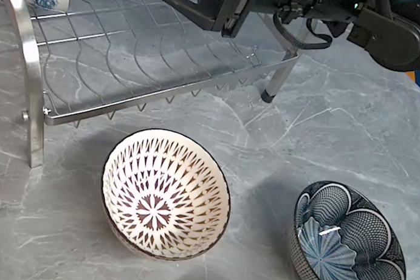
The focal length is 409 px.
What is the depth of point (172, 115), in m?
0.47
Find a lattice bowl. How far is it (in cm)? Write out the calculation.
Position in the image: (163, 193)
Opposite edges: (106, 209), (225, 179)
Span in the image = √((225 − 106)² + (209 − 179)²) = 123 px
Physical span ≈ 11.0 cm
Depth = focal length × physical span ÷ span in the image = 409 × 11.0 ÷ 123 = 36.6 cm
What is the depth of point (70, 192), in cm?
37.8
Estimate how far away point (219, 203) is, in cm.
36.1
